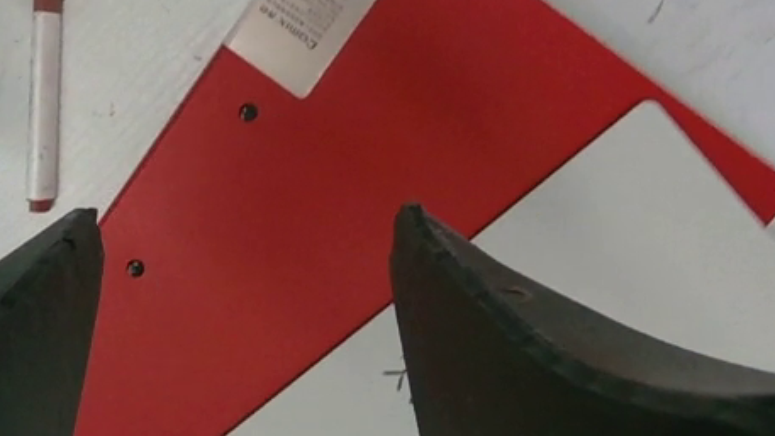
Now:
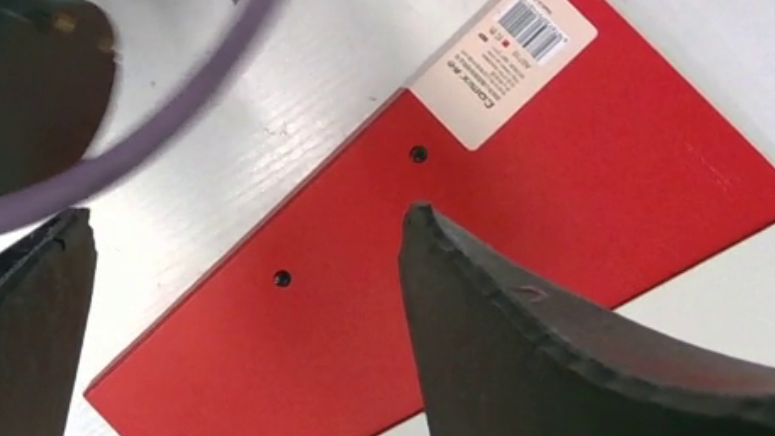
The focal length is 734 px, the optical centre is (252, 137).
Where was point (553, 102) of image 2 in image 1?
[379, 30]
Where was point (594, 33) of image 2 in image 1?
out of view
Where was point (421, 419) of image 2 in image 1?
[303, 382]
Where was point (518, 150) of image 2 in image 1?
[350, 88]
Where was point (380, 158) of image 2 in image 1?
[209, 124]
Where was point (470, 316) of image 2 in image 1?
on the gripper
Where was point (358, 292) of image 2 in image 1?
[215, 267]
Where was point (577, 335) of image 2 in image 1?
on the gripper
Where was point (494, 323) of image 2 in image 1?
on the gripper
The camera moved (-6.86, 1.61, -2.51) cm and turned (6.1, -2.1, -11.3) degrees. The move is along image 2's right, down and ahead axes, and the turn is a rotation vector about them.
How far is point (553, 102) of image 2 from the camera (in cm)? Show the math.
Match in image 1: (379, 30)
Lens distortion: small
Without the rotation = (379, 30) rotated by (-6.1, 2.1, 11.3) degrees = (417, 137)
Disparity in x = 417 − 553 = -136 px
Pixels from centre = 417 − 252 = 165 px
Depth = (focal length × move right − pixels from centre × move ahead) / disparity = (734 × (-6.86) − 165 × (-2.51)) / (-136) = (-5035.24 − (-414.15)) / (-136) = -4621.09 / (-136) = 34.0 cm
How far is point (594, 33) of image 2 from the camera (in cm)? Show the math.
Match in image 1: out of view, so can't triangulate
Depth by eye ≈ 33.3 cm
